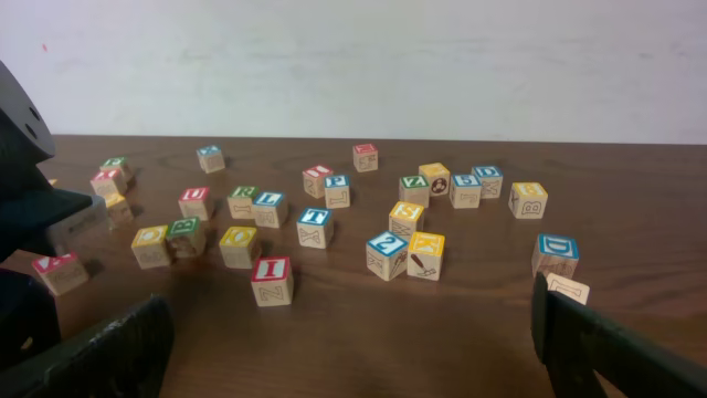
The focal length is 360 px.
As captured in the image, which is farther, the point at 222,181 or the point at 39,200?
the point at 222,181

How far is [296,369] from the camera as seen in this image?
26.2 centimetres

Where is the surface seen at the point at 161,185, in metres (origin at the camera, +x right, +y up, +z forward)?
(-0.273, 0.018, 0.517)

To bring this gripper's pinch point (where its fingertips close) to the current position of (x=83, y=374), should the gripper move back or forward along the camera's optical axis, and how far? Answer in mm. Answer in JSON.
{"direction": "back", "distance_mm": 32}

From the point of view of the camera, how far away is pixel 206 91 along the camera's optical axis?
2.051 ft

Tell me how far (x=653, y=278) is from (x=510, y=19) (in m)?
0.368

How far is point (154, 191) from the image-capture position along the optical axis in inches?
19.76

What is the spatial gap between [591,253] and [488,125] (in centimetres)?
28.2

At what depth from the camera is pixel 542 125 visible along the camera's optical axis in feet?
1.841

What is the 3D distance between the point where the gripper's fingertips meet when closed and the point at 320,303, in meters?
0.229

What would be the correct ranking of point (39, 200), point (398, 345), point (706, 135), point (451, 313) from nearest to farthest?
1. point (39, 200)
2. point (398, 345)
3. point (451, 313)
4. point (706, 135)

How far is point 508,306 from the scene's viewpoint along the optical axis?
30.2 cm

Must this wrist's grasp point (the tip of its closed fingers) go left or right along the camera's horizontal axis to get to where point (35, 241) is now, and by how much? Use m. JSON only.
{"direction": "left", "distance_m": 0.176}

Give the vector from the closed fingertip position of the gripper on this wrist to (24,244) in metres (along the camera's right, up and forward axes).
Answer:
(-0.182, 0.008, 0.104)

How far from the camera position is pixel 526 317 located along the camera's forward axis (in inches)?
11.45

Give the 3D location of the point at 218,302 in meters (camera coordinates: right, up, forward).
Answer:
(-0.119, -0.094, 0.322)

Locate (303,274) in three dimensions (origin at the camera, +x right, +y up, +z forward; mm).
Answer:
(-45, -74, 346)

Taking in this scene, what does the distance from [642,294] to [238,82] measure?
0.603 m

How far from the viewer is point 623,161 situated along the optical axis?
50.6 centimetres

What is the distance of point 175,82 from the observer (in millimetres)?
627

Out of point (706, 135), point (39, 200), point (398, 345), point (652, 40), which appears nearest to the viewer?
point (39, 200)

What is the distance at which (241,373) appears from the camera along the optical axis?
26.2cm

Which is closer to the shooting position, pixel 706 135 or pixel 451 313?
pixel 451 313

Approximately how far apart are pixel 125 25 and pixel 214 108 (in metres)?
0.189

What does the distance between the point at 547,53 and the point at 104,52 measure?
0.722 metres

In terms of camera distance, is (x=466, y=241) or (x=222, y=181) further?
(x=222, y=181)

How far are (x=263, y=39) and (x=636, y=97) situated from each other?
0.569 m
